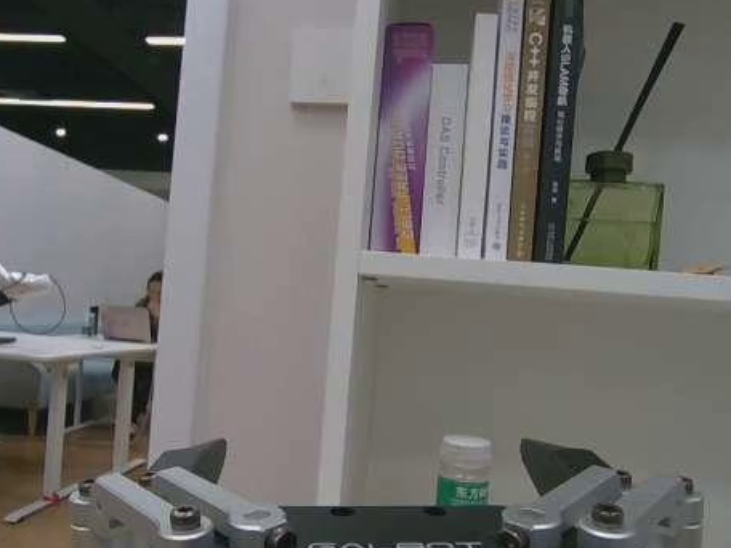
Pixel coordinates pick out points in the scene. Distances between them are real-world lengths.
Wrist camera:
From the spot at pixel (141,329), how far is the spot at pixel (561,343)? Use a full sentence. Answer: The spot at pixel (141,329) and the spot at pixel (561,343) are 142.9 in apart.
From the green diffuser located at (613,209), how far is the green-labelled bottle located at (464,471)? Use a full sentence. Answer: The green diffuser located at (613,209) and the green-labelled bottle located at (464,471) are 10.8 in apart.
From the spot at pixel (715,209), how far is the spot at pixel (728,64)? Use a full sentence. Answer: The spot at pixel (715,209) and the spot at pixel (728,64) are 6.1 in apart.
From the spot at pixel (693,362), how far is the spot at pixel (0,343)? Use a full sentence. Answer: The spot at pixel (693,362) and the spot at pixel (0,343) are 121.9 in apart.
